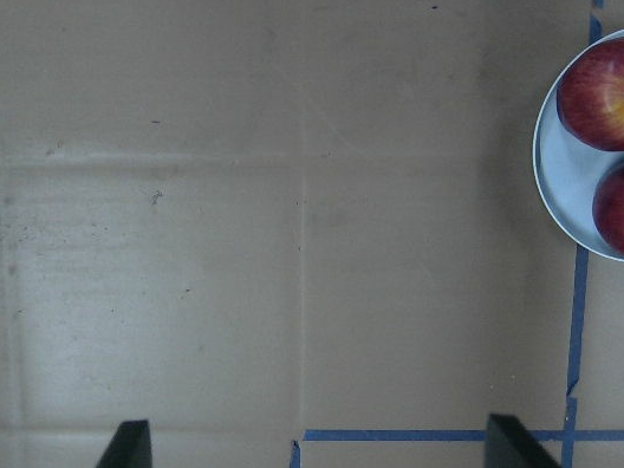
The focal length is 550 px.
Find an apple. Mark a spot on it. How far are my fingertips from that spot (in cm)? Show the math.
Where the fingertips would meet: at (315, 432), depth ≈ 16.0 cm
Apple: at (604, 90), depth ≈ 36.5 cm
Forward = object depth - fingertip depth = 36.5 - 16.0 = 20.5 cm
Right of the fingertips ≈ 20.9 cm
Down from the fingertips ≈ -15.4 cm
Straight-line distance = √(forward² + right² + down²) = √(20.5² + 20.9² + (-15.4)²) = 33.1 cm
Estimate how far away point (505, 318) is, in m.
0.459
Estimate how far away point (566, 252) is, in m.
0.450
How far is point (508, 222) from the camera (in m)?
0.448
